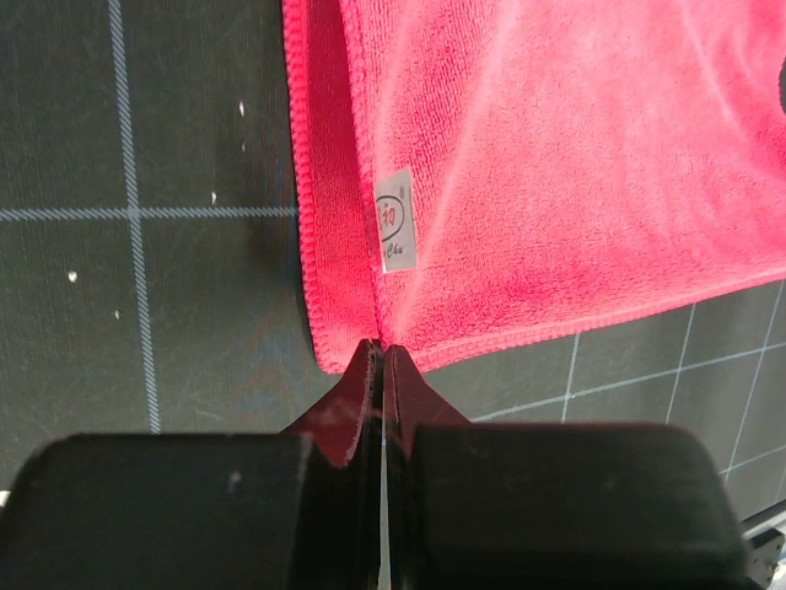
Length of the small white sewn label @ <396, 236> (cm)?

It measures roughly 3.5 cm.

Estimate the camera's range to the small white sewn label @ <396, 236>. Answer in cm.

17.2 cm from the camera.

